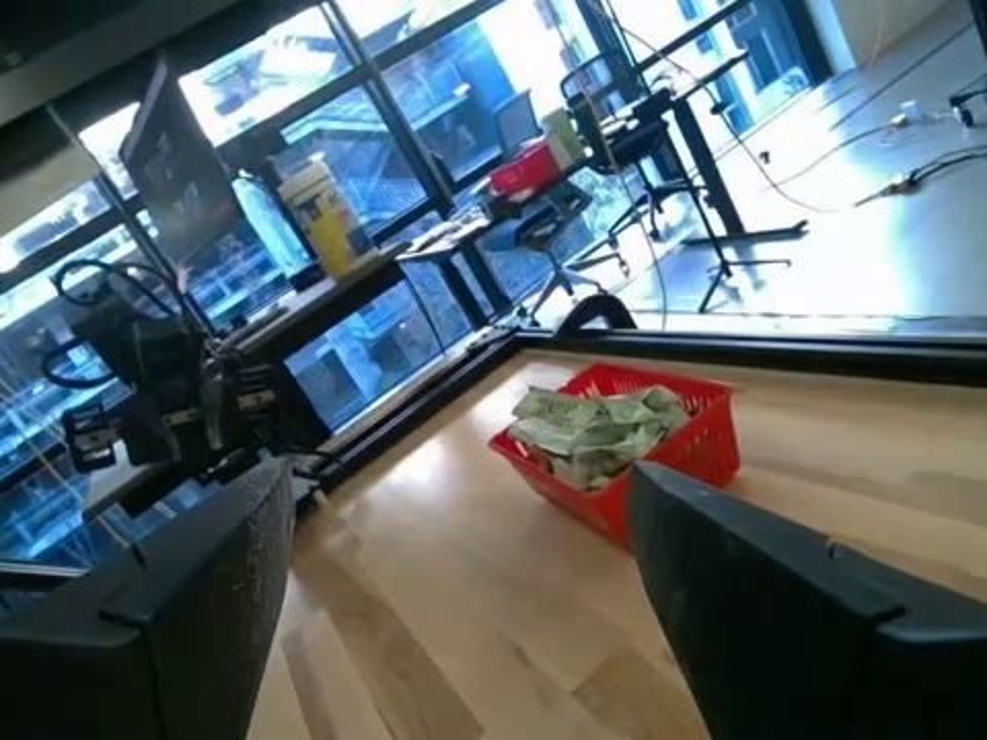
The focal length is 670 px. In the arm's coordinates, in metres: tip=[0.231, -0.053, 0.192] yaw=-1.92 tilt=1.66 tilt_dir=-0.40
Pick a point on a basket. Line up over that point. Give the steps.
Basket: at (698, 451)
Going straight down, the gripper lands: below the picture
Offset right in the picture ≈ 0.083 m
Offset up in the picture ≈ 0.265 m
Picture right, in the arm's axes = (cos(yaw), sin(yaw)) = (cos(-1.92), sin(-1.92)) = (-0.342, -0.940)
Picture up, in the arm's axes = (-sin(yaw), cos(yaw)) = (0.940, -0.342)
Move = offset right × picture right + offset up × picture up = 0.083 × (-0.342, -0.940) + 0.265 × (0.940, -0.342) = (0.221, -0.169) m
Goal = tip + move = (0.231, -0.053) + (0.221, -0.169) = (0.452, -0.222) m
Length of the move = √(0.221² + (-0.169)²) = 0.278 m
Already lined up (within 0.02 m)? 0.278 ≥ 0.02, so no
